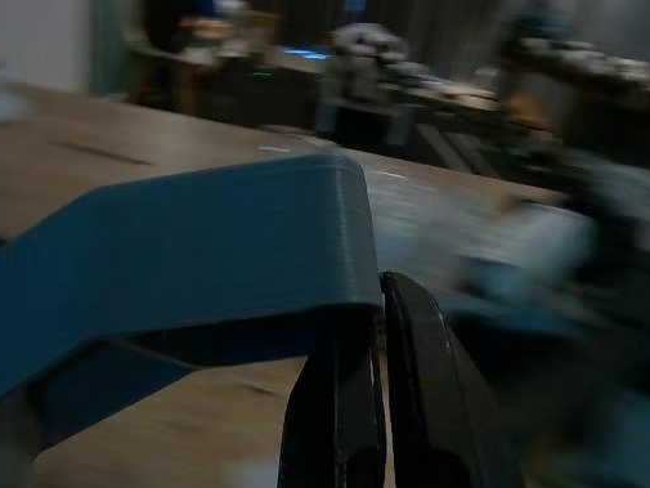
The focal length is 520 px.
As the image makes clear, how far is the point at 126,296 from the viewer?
0.09 m

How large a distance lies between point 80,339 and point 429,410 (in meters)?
0.06

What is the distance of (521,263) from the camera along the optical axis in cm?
30.5

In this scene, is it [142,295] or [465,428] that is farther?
[142,295]

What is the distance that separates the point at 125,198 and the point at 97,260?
1.3 cm

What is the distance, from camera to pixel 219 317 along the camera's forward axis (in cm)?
8.8

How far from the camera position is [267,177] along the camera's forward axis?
9.8 cm

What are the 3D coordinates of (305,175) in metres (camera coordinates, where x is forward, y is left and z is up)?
(0.098, 0.004, 0.013)

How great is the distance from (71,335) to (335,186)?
53 mm

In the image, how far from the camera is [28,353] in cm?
9.5

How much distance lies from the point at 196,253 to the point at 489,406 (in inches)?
2.14

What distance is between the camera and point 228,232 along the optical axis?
9.5 cm

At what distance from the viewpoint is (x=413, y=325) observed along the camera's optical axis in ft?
0.28

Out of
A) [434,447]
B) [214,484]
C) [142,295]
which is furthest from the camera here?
[214,484]

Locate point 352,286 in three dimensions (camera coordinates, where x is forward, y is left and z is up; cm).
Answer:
(8.6, -0.4, -0.7)

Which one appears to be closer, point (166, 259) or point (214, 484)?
point (166, 259)

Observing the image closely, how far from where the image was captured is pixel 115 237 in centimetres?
9.8

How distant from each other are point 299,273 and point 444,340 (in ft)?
0.08

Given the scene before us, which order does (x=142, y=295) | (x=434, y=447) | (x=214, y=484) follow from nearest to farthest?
1. (x=434, y=447)
2. (x=142, y=295)
3. (x=214, y=484)

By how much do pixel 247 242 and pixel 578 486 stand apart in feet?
0.68

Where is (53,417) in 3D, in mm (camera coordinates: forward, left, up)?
(117, 58, -37)

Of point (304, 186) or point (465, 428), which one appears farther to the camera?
point (304, 186)

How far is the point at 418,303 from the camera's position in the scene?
0.09 m
